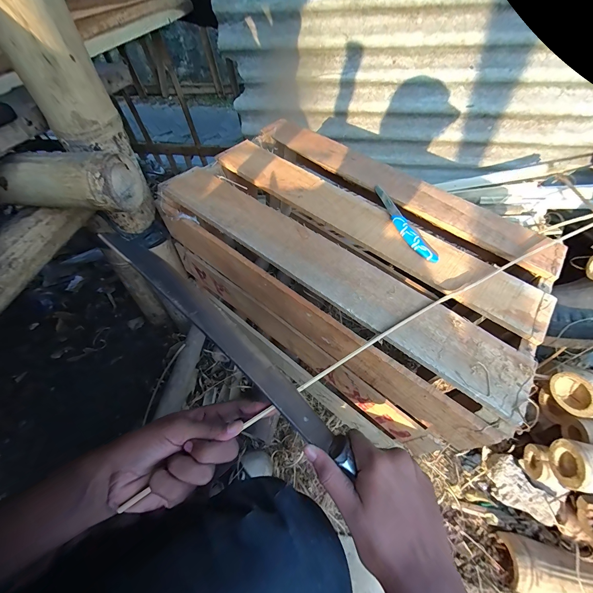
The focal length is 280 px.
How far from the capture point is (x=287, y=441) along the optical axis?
605 mm

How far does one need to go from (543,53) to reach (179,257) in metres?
1.011

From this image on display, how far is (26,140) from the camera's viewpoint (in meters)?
0.344

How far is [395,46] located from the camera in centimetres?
73.0

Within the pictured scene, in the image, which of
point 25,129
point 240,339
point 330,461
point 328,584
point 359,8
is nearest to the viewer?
point 328,584

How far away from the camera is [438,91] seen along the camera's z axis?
2.535ft

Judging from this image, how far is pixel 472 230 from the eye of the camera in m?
0.436

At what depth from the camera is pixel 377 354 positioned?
33.6 cm

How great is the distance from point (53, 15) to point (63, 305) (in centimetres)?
77.0

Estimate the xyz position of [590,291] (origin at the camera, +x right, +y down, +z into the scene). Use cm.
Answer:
(61.4, -1.0, 57.4)

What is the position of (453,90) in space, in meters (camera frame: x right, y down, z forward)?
(0.438, -0.572, 0.765)

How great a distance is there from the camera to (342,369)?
17.54 inches

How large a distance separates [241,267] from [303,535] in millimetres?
329

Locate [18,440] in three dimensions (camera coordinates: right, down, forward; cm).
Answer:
(-60.0, 31.1, 59.4)

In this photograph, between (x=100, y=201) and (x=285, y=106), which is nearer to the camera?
(x=100, y=201)

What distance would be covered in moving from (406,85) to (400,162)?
203 millimetres

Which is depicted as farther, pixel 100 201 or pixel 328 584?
pixel 100 201

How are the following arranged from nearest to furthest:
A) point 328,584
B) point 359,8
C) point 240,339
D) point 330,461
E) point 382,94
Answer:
point 328,584
point 330,461
point 240,339
point 359,8
point 382,94

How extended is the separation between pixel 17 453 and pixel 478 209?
1030 mm

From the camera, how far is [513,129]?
79.9 centimetres

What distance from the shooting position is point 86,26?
53.0cm

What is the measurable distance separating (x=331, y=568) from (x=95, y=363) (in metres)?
0.764

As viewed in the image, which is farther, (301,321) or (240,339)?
(301,321)
